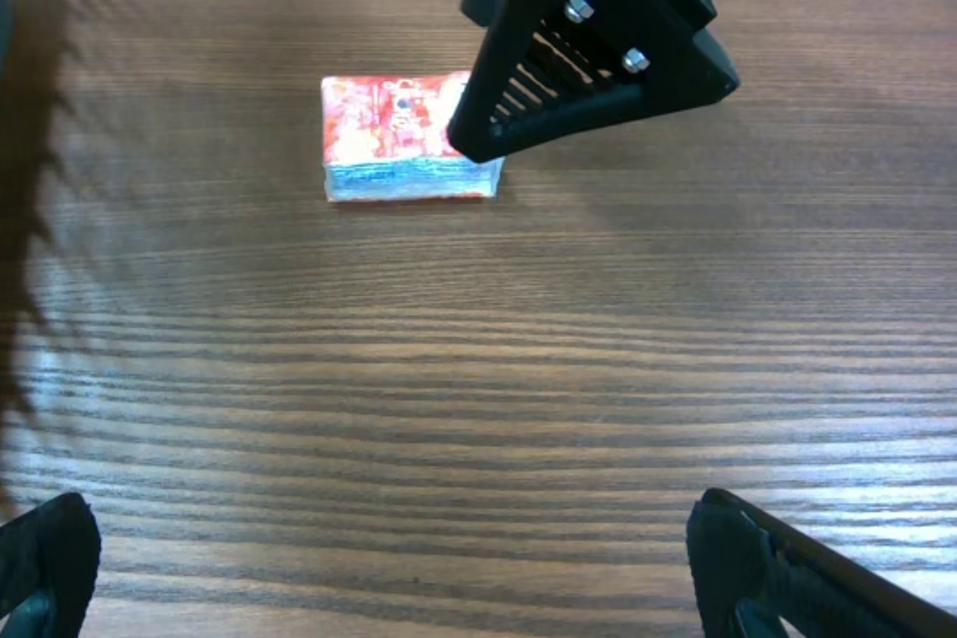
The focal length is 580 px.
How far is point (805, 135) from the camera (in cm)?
28.6
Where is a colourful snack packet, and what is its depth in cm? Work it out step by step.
Pixel: (392, 160)
Edge pixels: (410, 78), (414, 197)
Size in the image = √((414 - 410)² + (197 - 78)²) = 119 px
Physical size ≈ 5.0 cm
Distance from the camera = focal length × physical size / size in the image = 580 × 5.0 / 119 = 24.4 cm
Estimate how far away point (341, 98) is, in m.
0.244
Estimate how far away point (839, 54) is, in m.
0.315
